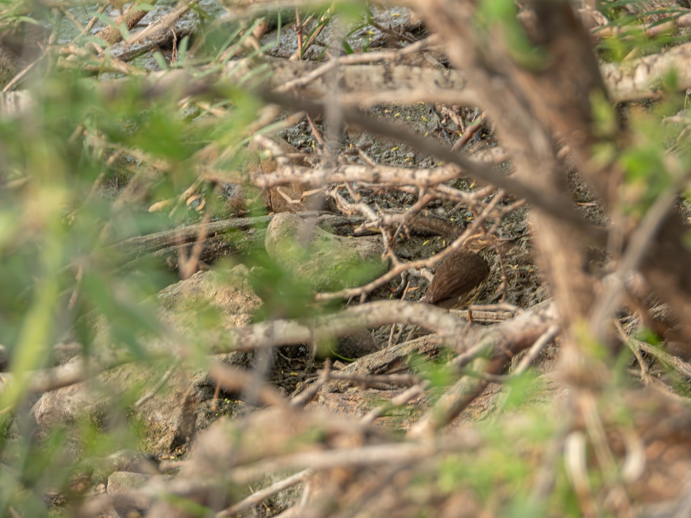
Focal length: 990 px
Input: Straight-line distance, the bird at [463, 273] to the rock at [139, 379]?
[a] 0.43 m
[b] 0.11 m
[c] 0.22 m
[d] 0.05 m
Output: a
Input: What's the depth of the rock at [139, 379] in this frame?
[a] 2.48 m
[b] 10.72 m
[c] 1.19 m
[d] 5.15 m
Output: c
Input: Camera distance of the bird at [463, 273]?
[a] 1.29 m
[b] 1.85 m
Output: a
